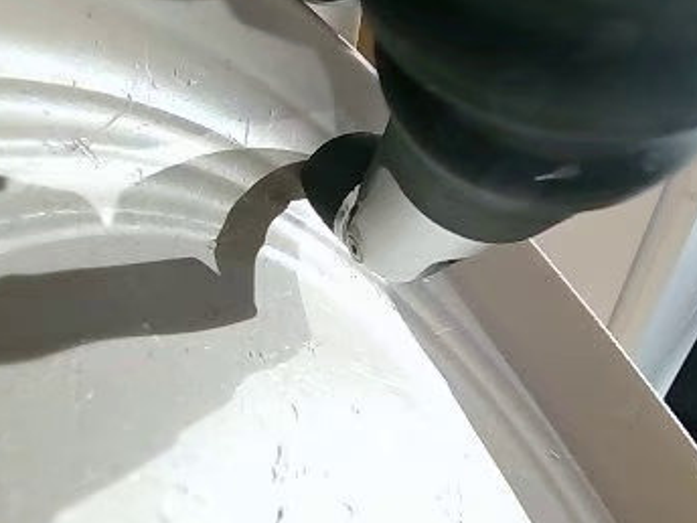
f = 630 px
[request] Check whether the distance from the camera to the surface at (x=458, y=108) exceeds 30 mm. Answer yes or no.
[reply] yes
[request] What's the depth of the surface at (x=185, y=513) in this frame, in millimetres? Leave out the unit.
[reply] 78
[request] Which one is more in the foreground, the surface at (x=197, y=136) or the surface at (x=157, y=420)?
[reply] surface at (x=157, y=420)
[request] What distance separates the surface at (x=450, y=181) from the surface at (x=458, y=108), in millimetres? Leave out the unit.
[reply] 12
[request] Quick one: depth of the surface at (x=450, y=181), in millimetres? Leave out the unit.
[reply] 74
